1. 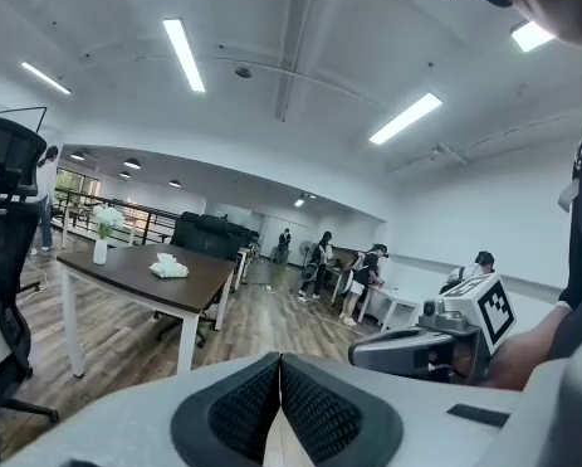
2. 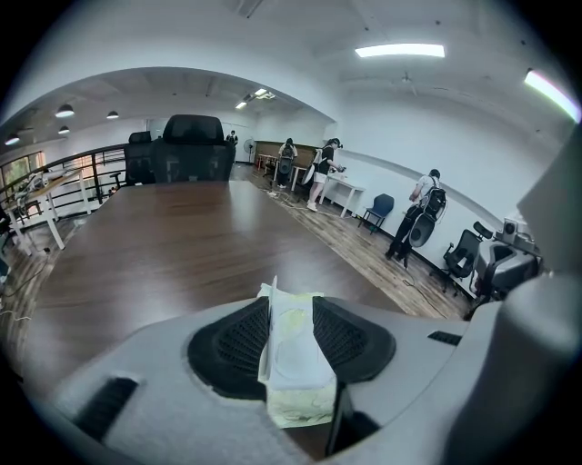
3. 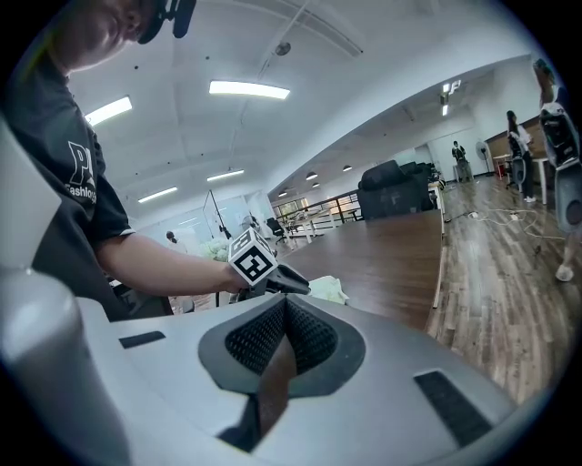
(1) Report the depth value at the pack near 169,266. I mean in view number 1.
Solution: 0.86 m
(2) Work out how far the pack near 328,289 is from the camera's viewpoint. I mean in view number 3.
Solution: 0.33 m
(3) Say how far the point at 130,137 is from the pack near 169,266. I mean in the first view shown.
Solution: 4.24 m
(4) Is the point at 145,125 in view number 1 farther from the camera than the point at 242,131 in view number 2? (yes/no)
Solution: no
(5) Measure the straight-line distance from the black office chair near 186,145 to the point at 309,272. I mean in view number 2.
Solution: 0.92 m
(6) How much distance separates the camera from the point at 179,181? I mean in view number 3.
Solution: 3.94 m
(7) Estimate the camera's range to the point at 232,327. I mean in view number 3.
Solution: 0.06 m
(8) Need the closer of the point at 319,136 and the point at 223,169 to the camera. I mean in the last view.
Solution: the point at 319,136
